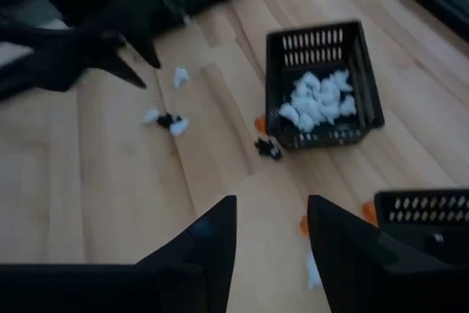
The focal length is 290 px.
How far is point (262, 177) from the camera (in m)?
0.323
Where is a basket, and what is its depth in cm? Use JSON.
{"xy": [323, 49], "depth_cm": 36.4}
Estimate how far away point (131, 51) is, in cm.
48.6
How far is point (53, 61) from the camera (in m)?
0.255
